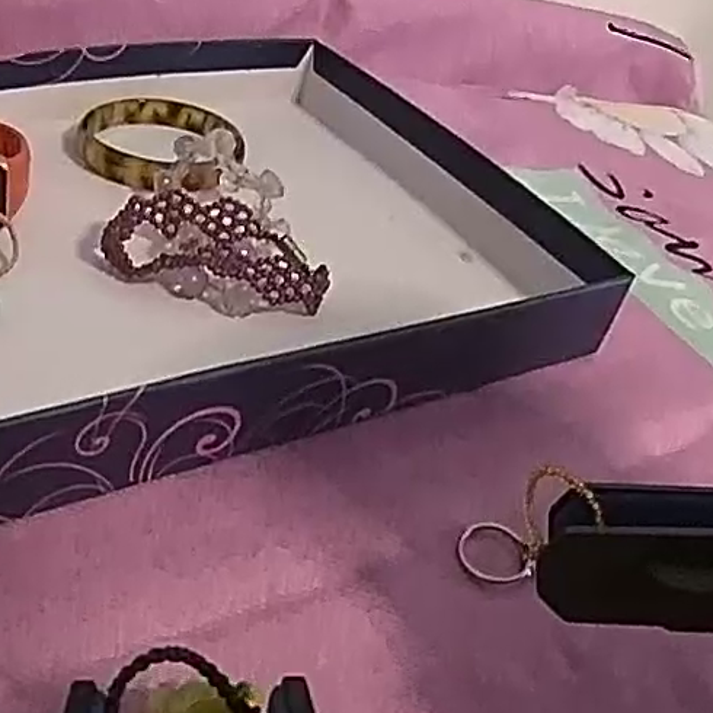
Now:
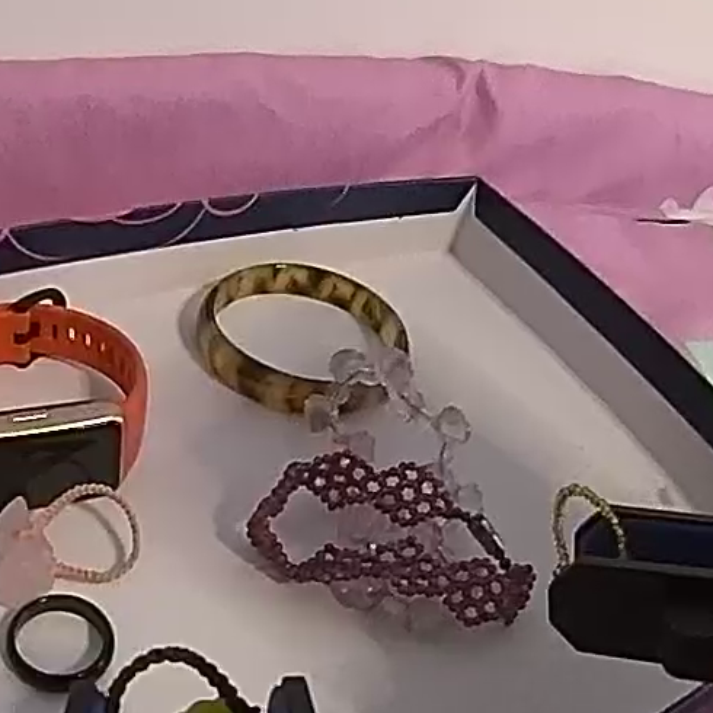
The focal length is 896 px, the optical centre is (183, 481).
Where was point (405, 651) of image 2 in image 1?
[222, 323]
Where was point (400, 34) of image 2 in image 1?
out of view
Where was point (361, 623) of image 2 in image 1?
[189, 308]
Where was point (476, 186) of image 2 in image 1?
[314, 47]
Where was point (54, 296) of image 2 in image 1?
out of view
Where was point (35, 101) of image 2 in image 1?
out of view
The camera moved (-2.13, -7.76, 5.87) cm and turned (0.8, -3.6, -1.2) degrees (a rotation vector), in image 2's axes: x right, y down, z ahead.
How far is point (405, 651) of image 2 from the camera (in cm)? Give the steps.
In image 1: (222, 323)
Lens distortion: too large to triangulate
Depth by eye: about 19.1 cm
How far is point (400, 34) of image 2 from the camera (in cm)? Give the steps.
In image 1: out of view, so can't triangulate
Depth by eye: about 34.4 cm
